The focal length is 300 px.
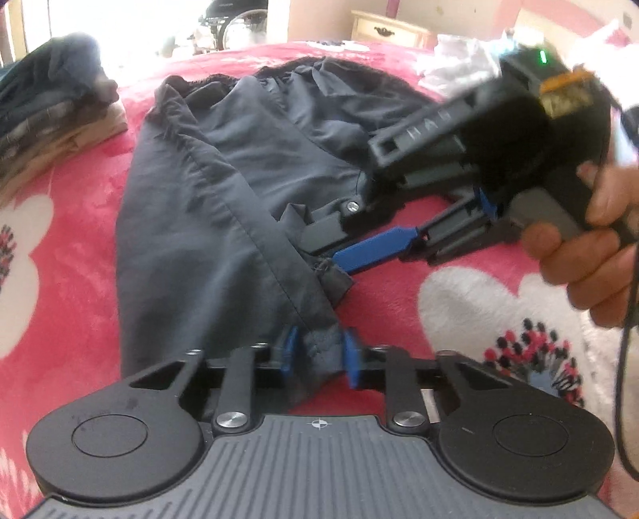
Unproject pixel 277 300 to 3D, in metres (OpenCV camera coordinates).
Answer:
(-0.025, 0.021, 0.166)

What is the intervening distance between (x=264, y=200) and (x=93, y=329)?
15.5 cm

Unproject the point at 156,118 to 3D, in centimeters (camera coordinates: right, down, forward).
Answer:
(-19.3, -16.9, 28.3)

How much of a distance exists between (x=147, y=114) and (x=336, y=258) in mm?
300

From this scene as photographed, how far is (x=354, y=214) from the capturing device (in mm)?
159

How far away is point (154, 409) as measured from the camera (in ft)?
0.194

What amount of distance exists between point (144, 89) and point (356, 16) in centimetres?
160.0

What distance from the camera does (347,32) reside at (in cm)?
146.6

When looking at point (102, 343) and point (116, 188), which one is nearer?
point (102, 343)

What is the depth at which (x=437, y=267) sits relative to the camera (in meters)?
0.215

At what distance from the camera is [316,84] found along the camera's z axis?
365 millimetres

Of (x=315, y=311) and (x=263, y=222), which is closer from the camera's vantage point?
(x=315, y=311)

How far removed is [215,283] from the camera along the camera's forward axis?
0.553ft

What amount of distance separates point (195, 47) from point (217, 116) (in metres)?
2.045

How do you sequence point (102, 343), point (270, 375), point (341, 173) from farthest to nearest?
1. point (341, 173)
2. point (102, 343)
3. point (270, 375)

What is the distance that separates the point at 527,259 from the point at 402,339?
0.159 metres

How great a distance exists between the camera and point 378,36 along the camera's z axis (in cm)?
128.6

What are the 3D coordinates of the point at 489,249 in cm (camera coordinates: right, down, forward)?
(14.3, -1.2, 23.1)

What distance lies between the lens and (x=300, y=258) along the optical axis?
0.588ft

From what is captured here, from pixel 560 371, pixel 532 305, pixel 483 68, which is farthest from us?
pixel 483 68

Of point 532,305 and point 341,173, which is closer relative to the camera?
point 532,305

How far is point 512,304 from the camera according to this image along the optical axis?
20.2cm

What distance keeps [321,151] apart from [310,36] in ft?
5.572
